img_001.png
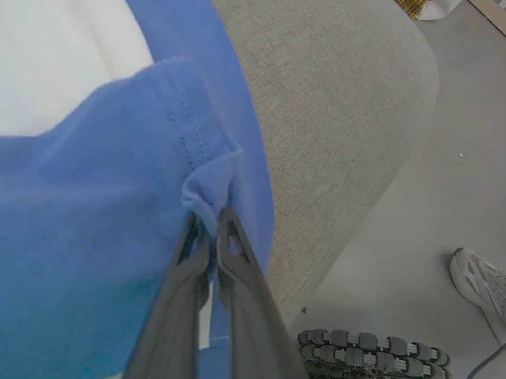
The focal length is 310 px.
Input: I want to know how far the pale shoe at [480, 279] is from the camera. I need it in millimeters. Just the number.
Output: 978
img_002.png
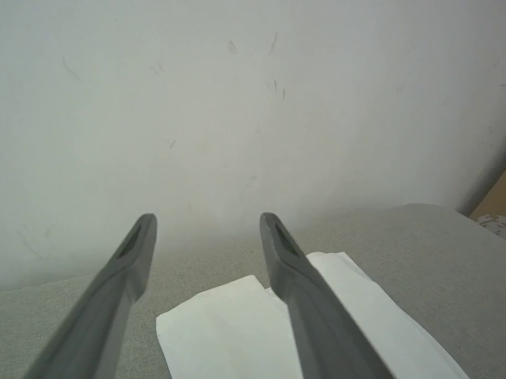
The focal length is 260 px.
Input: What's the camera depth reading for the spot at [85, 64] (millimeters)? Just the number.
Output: 284
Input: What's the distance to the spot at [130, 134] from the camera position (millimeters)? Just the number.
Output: 356
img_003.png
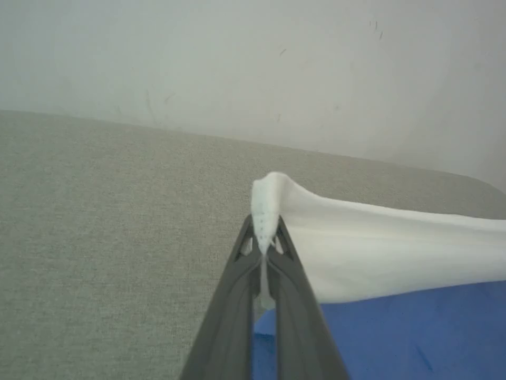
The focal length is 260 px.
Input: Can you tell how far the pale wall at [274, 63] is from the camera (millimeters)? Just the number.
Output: 505
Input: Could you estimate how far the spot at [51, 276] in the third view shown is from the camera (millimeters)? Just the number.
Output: 206
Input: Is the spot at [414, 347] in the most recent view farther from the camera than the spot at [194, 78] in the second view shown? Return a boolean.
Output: false
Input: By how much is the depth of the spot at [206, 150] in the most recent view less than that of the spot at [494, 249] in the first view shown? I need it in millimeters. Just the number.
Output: 700
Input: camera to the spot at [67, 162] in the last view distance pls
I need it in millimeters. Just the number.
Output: 304
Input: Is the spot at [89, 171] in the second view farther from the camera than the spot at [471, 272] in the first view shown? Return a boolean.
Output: false
